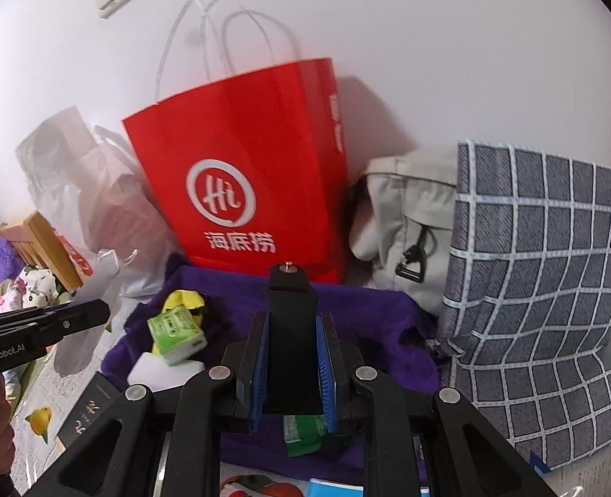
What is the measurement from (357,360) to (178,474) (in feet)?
0.21

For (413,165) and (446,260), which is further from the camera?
(446,260)

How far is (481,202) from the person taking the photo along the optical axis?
172 mm

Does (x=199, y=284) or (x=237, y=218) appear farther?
(x=199, y=284)

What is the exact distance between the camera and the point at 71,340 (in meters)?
0.14

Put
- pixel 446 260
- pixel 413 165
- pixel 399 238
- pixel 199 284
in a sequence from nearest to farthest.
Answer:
1. pixel 413 165
2. pixel 446 260
3. pixel 399 238
4. pixel 199 284

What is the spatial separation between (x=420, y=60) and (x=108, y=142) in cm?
55.6

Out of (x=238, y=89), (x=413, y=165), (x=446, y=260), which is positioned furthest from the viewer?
(x=446, y=260)

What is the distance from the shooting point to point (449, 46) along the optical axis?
0.726ft

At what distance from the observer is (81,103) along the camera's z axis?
0.37 metres

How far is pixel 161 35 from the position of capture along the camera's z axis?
273 mm

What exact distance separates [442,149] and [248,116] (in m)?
0.18

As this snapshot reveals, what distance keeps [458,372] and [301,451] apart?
16.2 centimetres

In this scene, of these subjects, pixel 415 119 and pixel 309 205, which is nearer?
pixel 309 205

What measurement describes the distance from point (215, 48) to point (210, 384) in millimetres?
388

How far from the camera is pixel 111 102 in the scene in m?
0.36

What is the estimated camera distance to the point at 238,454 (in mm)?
188

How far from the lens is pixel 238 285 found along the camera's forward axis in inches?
13.99

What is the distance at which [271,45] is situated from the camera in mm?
273

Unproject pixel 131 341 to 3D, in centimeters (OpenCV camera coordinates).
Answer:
(-22.2, 12.0, 28.7)

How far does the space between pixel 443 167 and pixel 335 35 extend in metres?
0.20

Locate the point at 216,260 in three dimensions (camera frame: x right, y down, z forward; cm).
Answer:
(-12.2, 1.7, 36.5)

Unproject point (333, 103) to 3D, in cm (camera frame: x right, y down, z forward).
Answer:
(3.1, -15.6, 26.6)
